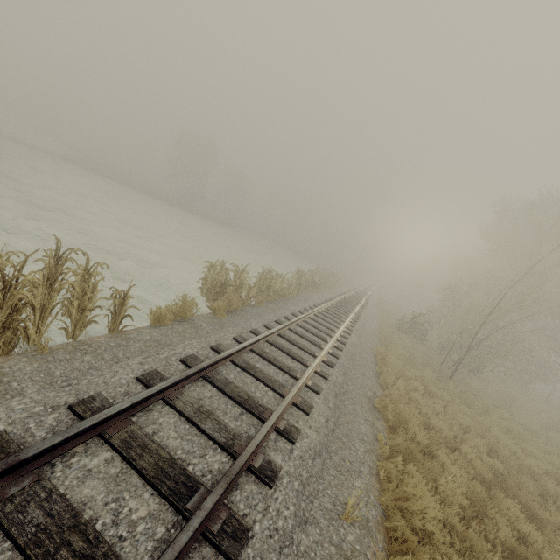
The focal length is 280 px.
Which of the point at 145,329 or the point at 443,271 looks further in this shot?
the point at 443,271

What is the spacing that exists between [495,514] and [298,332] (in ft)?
20.4

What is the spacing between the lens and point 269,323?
9.29m

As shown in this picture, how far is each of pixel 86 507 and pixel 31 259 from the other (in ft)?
27.5

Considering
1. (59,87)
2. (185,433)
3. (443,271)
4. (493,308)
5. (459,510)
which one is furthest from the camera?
(59,87)

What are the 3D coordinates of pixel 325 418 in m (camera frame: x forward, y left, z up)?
(5.68, -0.91, -2.81)

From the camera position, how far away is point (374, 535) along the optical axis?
389 centimetres

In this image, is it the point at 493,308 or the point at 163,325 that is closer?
the point at 163,325

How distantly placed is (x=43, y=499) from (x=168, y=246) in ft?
54.2

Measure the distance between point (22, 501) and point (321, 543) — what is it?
3127mm

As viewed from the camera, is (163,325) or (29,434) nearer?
(29,434)

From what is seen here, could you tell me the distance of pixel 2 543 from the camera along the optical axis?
2102 millimetres

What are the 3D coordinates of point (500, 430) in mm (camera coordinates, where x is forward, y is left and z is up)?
(10820, -8504, -5799)

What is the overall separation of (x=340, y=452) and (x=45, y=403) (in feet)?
15.0

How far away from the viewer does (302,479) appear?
399 cm

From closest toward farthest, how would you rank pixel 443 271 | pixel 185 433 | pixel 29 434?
pixel 29 434
pixel 185 433
pixel 443 271

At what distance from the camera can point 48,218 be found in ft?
40.0

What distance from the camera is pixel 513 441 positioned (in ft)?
34.0

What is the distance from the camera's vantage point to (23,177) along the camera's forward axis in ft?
55.6

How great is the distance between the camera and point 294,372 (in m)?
6.78

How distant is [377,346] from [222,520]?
37.7 ft

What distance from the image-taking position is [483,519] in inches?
226
